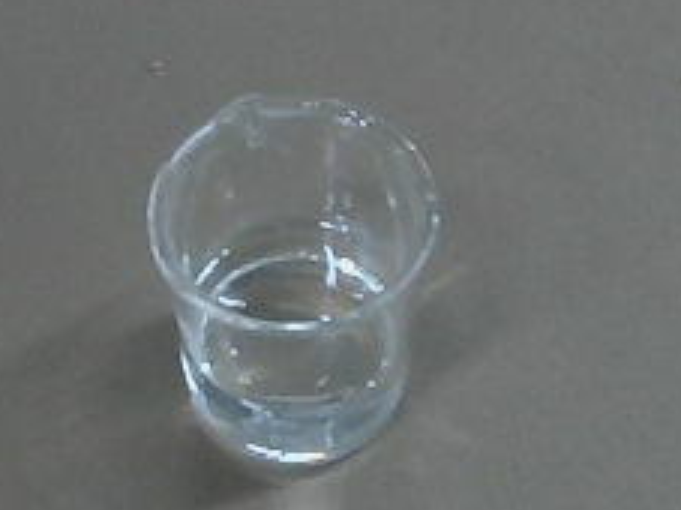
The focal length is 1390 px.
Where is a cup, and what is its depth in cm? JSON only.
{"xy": [310, 337], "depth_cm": 24.3}
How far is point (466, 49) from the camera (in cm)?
33.3
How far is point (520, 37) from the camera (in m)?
0.334
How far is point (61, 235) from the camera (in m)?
0.309
